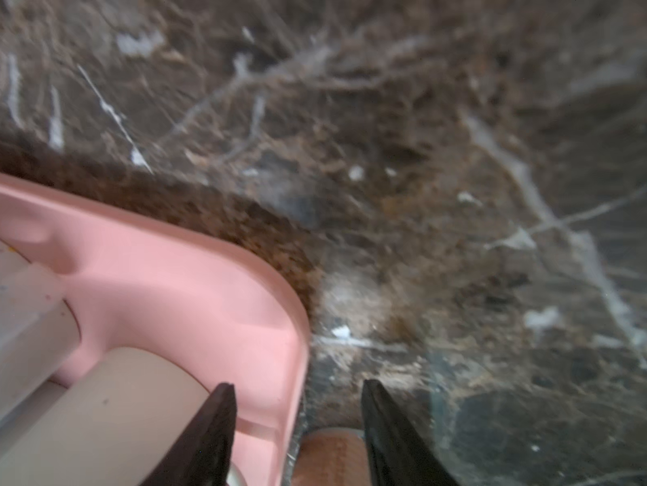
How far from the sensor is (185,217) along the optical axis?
0.095m

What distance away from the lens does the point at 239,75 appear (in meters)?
0.069

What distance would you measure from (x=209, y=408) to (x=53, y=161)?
105 millimetres

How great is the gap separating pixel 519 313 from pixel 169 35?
0.402ft

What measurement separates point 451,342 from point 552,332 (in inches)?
1.07

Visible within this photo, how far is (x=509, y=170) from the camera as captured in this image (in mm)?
69

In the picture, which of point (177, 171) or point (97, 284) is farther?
point (97, 284)

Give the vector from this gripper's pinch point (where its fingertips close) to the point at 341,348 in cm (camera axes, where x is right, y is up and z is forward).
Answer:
(1.7, 1.0, 1.6)

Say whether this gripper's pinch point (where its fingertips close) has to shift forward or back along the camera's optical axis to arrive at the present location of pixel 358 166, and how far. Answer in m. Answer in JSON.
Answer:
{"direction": "back", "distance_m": 0.019}

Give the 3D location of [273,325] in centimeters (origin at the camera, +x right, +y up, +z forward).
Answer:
(-2.0, -3.1, 10.7)

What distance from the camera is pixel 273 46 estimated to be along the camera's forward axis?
2.56 inches

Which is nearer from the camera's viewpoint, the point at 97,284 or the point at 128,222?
the point at 128,222

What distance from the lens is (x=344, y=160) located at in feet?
0.246

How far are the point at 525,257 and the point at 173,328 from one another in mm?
138

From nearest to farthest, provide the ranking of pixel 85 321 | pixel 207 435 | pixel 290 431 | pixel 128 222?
pixel 207 435 → pixel 128 222 → pixel 290 431 → pixel 85 321

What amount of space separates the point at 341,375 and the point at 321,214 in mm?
71

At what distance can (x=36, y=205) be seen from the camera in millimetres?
105

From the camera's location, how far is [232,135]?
0.253ft

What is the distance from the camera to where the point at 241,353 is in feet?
0.397

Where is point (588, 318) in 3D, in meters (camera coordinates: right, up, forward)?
(0.073, -0.019, 0.083)

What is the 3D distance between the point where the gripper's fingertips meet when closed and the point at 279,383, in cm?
3.5

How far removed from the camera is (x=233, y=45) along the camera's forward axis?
66 mm

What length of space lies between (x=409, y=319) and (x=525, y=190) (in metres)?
0.049

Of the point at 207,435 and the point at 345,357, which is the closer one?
the point at 207,435

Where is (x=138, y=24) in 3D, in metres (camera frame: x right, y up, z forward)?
(-0.050, 0.055, 0.068)

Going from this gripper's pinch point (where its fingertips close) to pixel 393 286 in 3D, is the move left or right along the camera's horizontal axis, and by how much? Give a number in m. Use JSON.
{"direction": "right", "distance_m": 0.032}

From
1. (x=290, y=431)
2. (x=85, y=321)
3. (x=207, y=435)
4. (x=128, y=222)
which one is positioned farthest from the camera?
(x=85, y=321)
